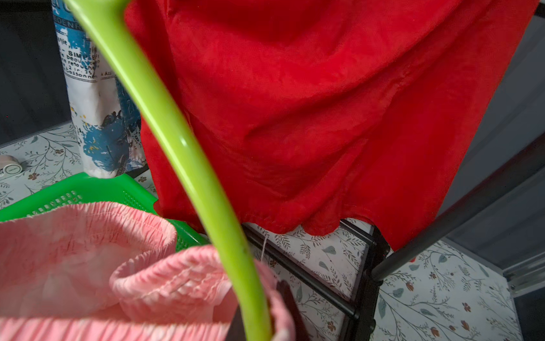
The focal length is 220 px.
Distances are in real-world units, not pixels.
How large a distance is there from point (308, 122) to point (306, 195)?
142 millimetres

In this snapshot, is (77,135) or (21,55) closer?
(77,135)

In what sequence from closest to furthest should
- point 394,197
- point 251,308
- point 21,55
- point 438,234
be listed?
1. point 251,308
2. point 438,234
3. point 394,197
4. point 21,55

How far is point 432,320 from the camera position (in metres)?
0.418

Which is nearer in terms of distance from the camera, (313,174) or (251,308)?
(251,308)

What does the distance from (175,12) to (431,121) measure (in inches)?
12.59

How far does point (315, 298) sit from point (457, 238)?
1.453 feet

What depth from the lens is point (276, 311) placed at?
0.072 m

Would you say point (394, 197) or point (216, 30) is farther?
point (394, 197)

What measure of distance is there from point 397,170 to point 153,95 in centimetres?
37.4

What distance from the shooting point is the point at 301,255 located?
0.449 meters

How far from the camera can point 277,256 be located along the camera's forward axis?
0.416 metres

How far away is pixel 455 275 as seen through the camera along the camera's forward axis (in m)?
0.496

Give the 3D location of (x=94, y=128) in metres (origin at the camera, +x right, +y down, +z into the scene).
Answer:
(-0.201, -0.044, 0.242)

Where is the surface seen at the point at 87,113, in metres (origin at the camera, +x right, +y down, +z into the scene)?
(-0.202, -0.057, 0.232)

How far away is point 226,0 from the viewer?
0.164 meters

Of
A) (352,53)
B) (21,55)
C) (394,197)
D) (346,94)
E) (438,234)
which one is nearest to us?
(352,53)

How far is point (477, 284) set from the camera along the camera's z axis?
49.0 cm

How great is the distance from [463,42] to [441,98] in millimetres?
58

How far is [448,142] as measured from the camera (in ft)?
0.959

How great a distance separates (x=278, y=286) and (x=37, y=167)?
2.073 ft

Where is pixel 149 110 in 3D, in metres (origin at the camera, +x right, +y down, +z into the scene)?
(-0.031, -0.014, 0.054)

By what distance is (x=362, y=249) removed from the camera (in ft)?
1.601
